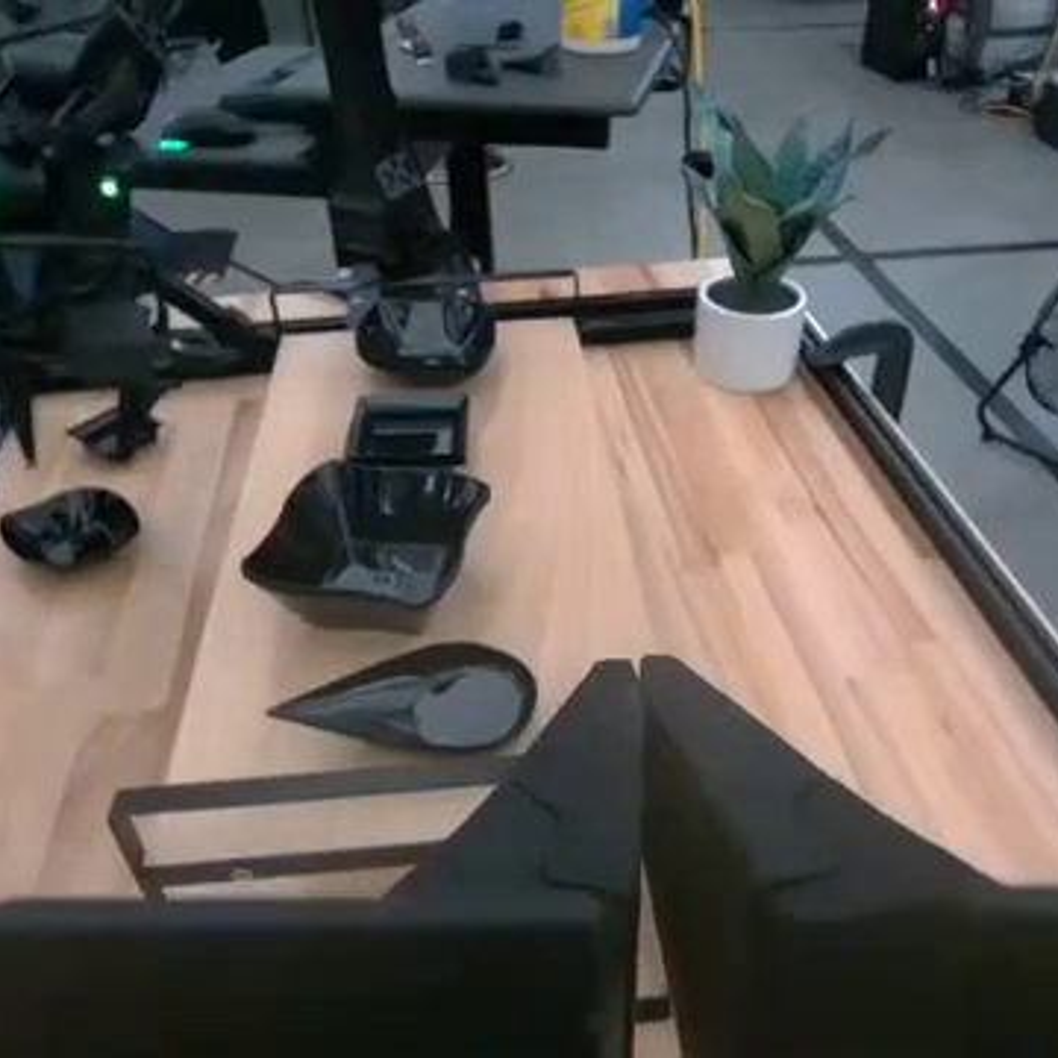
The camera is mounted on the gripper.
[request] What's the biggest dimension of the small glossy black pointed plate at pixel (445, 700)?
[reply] 89 mm
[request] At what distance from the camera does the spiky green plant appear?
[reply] 745 mm
